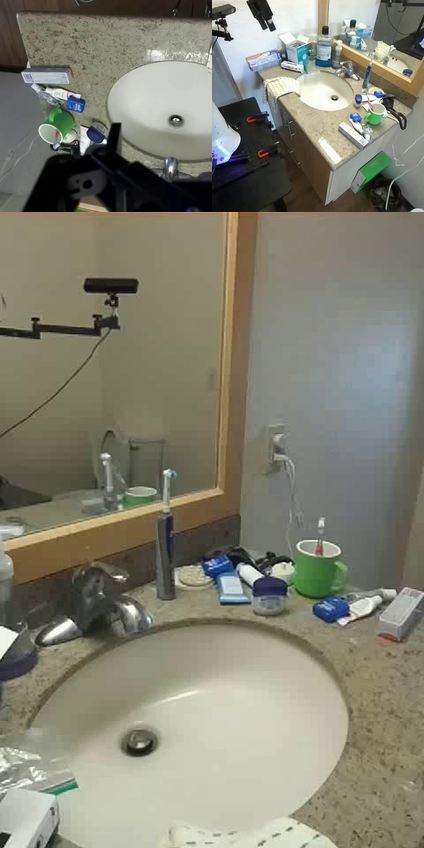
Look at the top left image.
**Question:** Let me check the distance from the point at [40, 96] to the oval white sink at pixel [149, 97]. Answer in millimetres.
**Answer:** ~339 mm

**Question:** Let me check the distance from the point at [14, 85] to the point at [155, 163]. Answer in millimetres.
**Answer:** ~1413 mm

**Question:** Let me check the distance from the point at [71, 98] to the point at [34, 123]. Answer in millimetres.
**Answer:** ~769 mm

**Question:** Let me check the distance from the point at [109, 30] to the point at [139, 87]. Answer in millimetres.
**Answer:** ~179 mm

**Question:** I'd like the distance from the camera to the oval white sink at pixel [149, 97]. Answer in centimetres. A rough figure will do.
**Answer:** Roughly 62 cm.

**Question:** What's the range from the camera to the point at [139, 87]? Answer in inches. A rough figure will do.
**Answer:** 24 in or so.

